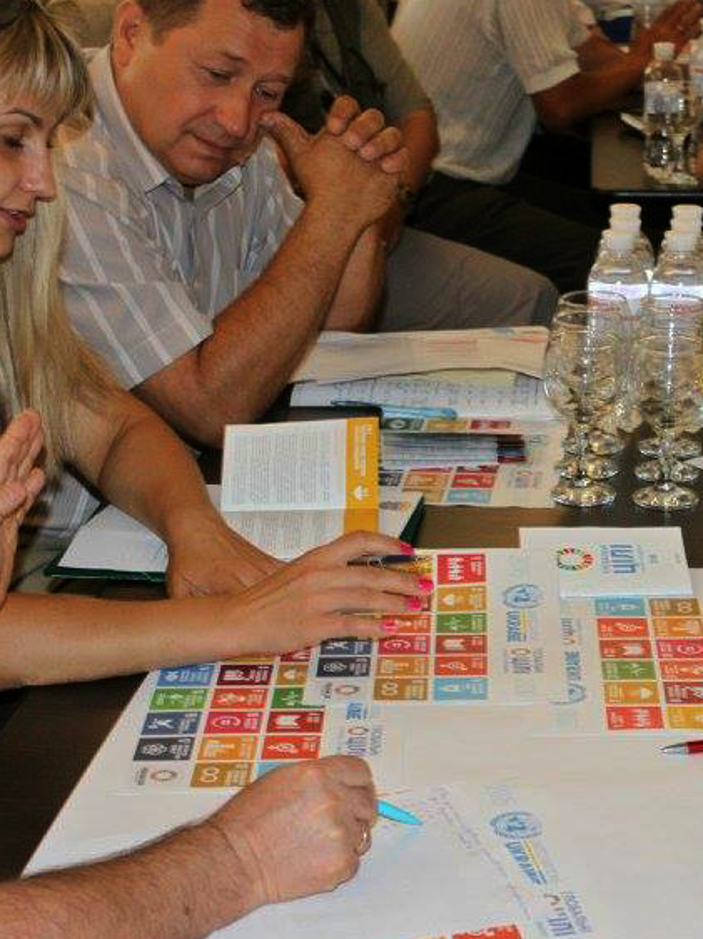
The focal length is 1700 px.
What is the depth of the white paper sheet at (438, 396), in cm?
230.5
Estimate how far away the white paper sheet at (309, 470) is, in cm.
202.0
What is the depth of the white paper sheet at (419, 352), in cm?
243.8
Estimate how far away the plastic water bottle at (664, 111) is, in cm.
388.1
